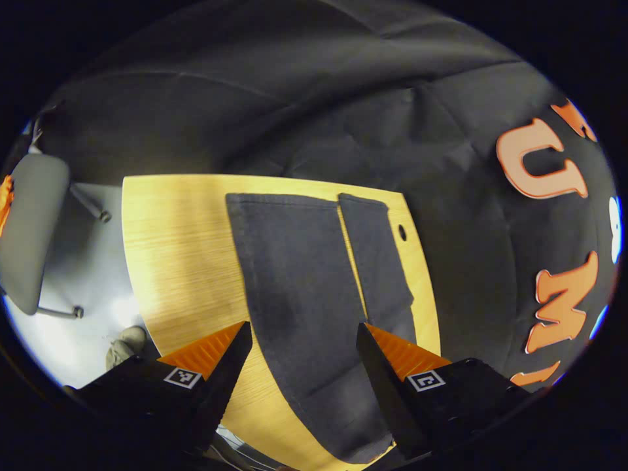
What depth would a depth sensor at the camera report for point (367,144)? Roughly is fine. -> I'd say 77 cm.
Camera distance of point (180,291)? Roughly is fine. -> Somewhere near 18 cm.
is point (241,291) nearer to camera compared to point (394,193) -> yes
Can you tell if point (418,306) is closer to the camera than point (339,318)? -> no
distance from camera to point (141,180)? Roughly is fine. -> About 18 cm from the camera.
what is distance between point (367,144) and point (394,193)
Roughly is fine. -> Estimated: 26 cm.
